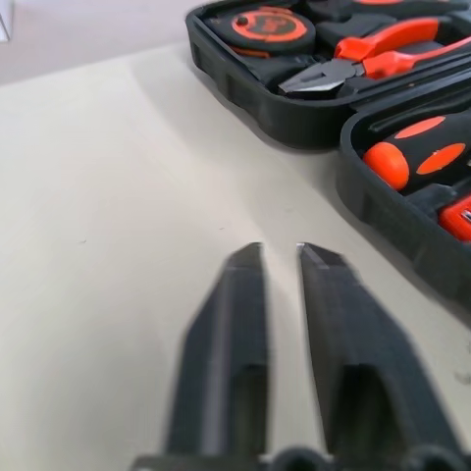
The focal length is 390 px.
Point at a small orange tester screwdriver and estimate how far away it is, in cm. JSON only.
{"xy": [409, 157], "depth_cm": 15.9}
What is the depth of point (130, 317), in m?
0.130
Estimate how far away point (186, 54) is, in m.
0.254
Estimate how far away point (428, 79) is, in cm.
19.4
